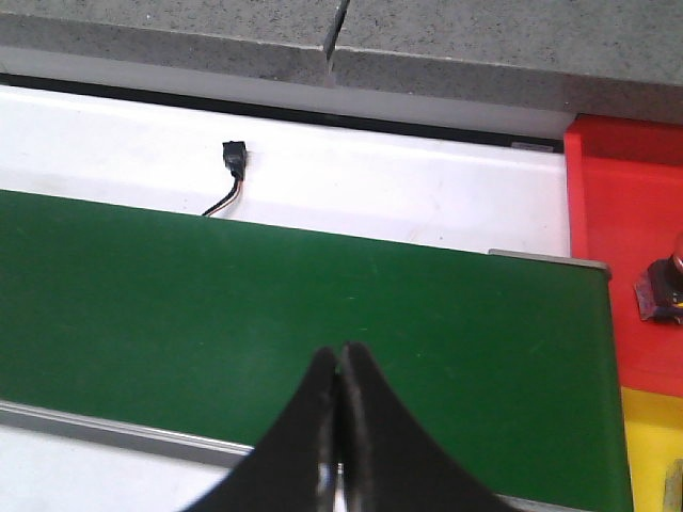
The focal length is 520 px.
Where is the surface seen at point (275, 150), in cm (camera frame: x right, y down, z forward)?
(-6.0, -9.1, 51.2)

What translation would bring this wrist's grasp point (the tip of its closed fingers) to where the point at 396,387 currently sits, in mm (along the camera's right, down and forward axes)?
(31, 52, 189)

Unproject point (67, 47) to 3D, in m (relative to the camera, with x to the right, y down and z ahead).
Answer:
(-0.258, -0.187, 0.506)

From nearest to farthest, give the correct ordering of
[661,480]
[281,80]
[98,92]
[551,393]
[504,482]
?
1. [504,482]
2. [551,393]
3. [661,480]
4. [281,80]
5. [98,92]

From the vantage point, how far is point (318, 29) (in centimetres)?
46.2

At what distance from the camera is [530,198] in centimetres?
46.9

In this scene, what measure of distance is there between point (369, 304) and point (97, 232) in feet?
0.653

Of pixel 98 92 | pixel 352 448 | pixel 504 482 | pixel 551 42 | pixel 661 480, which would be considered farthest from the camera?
pixel 98 92

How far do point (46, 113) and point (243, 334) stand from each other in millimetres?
382

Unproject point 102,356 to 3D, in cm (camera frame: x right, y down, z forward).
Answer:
(-14.2, 6.8, 32.1)

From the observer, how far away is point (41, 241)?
371 mm

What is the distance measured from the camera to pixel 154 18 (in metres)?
0.477

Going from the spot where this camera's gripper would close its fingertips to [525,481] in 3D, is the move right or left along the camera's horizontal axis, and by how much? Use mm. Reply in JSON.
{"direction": "right", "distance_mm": 95}

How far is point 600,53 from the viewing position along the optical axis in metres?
0.433

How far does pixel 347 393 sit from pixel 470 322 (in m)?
0.252

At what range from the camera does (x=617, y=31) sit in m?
0.449

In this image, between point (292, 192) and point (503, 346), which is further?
point (292, 192)

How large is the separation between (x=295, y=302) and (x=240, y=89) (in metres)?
0.272

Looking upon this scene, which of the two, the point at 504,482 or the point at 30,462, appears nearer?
the point at 504,482

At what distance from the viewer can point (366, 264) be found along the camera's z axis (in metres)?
0.352

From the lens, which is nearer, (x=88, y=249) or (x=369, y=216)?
(x=88, y=249)

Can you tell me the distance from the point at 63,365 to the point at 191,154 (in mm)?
252

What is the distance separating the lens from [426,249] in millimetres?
357

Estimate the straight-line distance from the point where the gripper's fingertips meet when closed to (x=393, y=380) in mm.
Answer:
200

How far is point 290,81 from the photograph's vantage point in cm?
48.2

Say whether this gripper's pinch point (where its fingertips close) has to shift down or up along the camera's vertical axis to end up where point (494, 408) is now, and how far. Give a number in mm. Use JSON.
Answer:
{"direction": "down", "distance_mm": 61}

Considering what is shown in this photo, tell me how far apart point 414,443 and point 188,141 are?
1.612 ft
